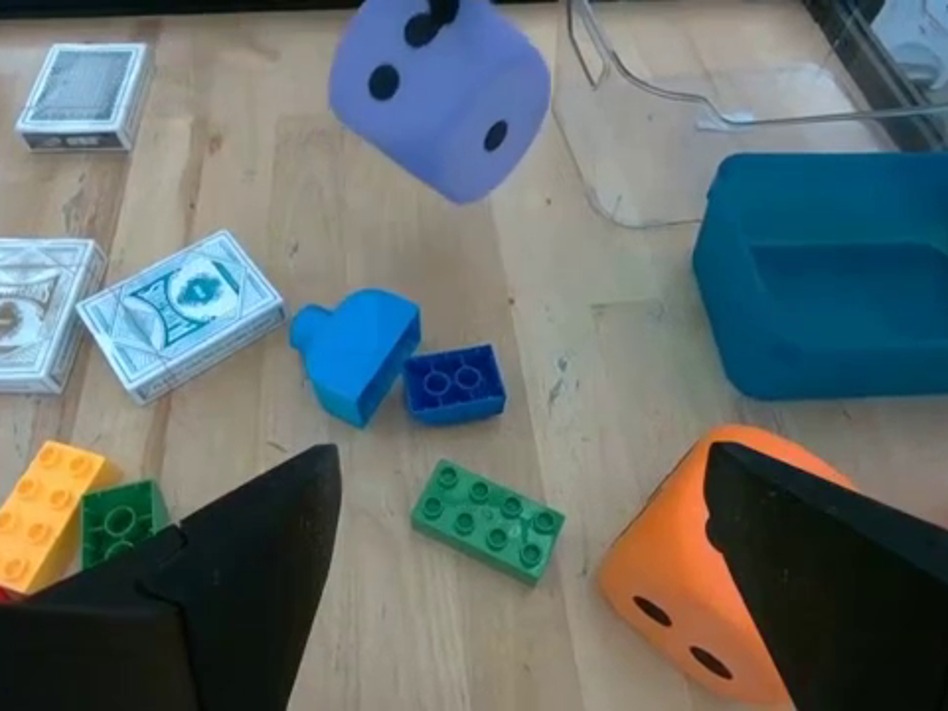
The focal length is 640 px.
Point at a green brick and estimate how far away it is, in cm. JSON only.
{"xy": [496, 518], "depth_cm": 28.7}
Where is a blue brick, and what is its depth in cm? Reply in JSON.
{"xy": [455, 380], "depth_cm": 31.9}
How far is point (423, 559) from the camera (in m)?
0.29
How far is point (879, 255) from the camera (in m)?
0.40
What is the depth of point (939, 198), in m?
0.38
